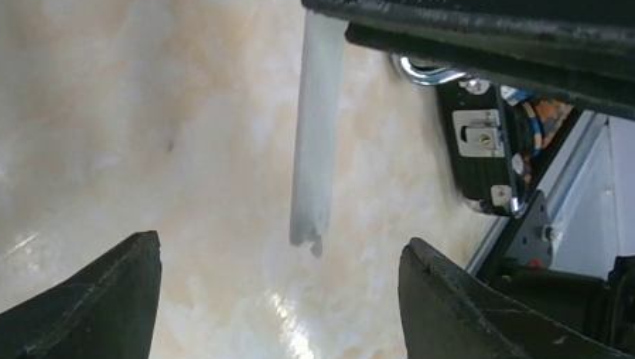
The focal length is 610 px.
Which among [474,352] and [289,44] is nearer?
[474,352]

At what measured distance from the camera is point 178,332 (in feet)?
0.68

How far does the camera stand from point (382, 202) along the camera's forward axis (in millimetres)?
309

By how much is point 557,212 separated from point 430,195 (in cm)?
22.5

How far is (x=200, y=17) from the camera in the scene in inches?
8.09

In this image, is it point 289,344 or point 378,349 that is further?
point 378,349

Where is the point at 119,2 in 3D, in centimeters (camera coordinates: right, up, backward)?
(-6.0, 5.3, -17.9)

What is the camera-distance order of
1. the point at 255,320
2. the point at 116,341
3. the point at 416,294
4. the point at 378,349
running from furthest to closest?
1. the point at 378,349
2. the point at 255,320
3. the point at 416,294
4. the point at 116,341

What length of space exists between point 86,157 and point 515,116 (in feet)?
0.76

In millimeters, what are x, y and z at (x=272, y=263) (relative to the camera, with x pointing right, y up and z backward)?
(-19, -34, -245)

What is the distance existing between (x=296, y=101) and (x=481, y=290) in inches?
6.04

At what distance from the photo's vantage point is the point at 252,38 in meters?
0.23

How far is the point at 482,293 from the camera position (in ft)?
0.35

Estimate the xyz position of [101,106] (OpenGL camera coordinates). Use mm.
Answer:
(-64, 22, -177)

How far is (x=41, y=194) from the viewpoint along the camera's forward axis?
0.537ft

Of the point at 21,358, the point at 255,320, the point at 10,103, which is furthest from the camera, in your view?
the point at 255,320

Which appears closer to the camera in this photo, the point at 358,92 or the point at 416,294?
the point at 416,294

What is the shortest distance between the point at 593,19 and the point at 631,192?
2.096 ft

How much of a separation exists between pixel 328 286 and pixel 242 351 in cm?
5.7

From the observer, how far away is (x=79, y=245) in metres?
0.17

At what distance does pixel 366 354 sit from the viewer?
30.7 centimetres

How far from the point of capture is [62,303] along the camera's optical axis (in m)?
0.10

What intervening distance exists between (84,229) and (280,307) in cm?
9.9
